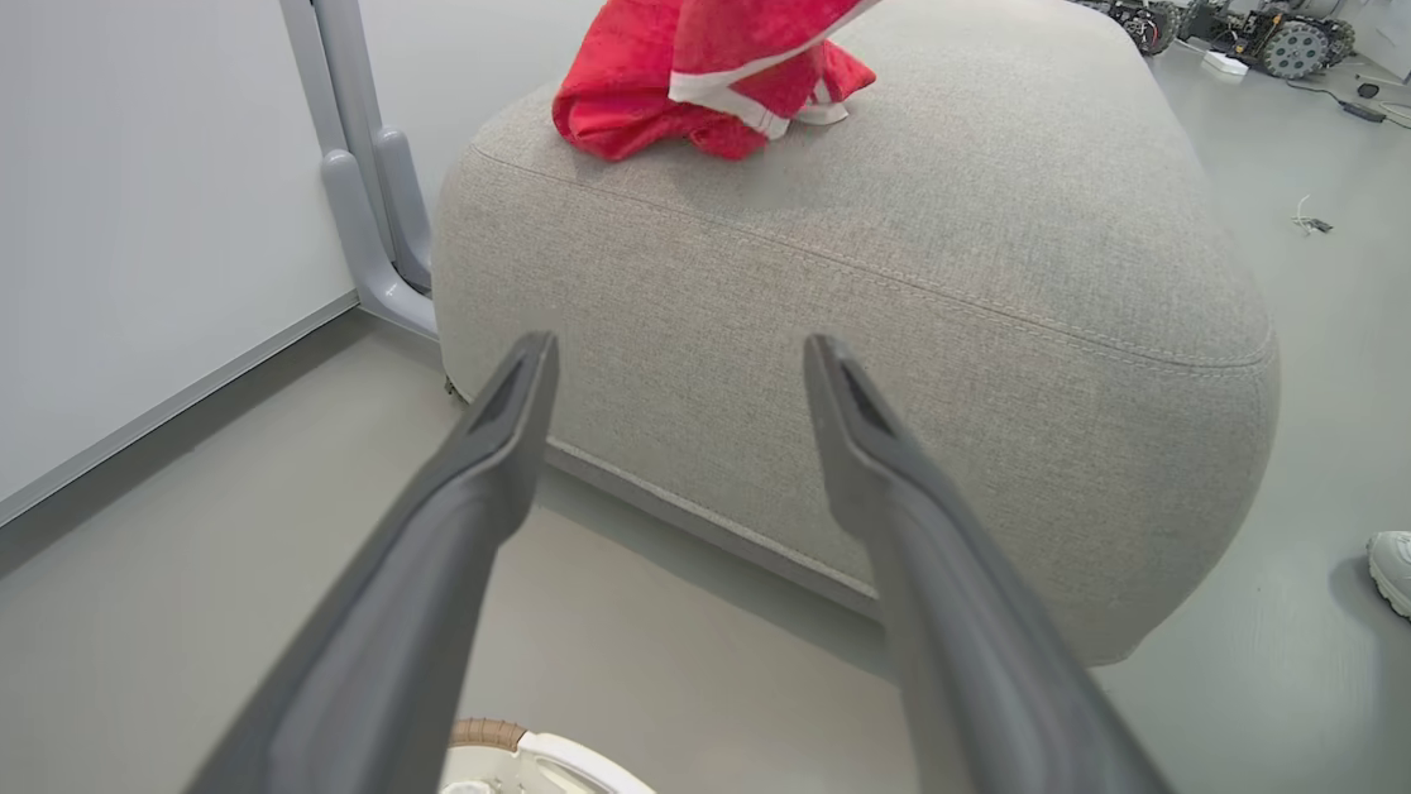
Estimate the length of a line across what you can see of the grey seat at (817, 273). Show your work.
True span ~ 51.2 cm
Opposite edges: (441, 189), (1280, 378)
Span in pixels = sqrt((1280 - 441)**2 + (378 - 189)**2) = 860 px
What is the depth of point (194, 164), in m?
0.503
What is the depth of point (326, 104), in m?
0.593
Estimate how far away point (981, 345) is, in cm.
31.4
